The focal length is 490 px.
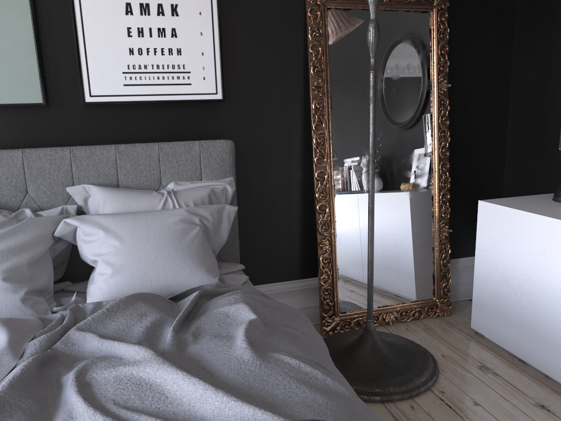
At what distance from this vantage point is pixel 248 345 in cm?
158

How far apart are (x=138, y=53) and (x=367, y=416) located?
2230 millimetres

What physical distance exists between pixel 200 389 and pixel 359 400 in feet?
1.57

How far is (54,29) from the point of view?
259cm

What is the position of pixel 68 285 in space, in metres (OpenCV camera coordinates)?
(-1.09, 0.34, 2.50)

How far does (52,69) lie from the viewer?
2.63 metres

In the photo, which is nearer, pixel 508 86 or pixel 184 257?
pixel 184 257

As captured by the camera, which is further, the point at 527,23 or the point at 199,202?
the point at 527,23

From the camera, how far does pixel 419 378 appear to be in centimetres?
256

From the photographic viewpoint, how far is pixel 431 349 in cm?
298

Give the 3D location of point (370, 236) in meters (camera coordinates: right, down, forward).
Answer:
(0.49, 0.09, 2.64)

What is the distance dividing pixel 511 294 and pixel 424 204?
83 cm

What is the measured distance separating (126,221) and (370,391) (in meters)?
1.48

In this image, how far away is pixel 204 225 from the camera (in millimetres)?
2462

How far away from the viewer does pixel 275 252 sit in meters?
3.22

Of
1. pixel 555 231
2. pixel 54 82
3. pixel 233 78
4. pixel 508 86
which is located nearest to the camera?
pixel 555 231

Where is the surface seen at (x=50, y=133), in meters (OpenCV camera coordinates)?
(-1.27, -0.48, 2.69)

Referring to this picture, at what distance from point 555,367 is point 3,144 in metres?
3.16

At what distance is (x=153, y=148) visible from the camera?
2716mm

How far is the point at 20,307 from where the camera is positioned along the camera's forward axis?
2.05m

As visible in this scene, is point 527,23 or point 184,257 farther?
point 527,23

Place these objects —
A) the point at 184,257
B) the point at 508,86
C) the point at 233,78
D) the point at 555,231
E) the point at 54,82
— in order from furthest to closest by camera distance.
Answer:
the point at 508,86 > the point at 233,78 > the point at 54,82 > the point at 555,231 > the point at 184,257

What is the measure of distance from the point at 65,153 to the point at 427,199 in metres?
2.28
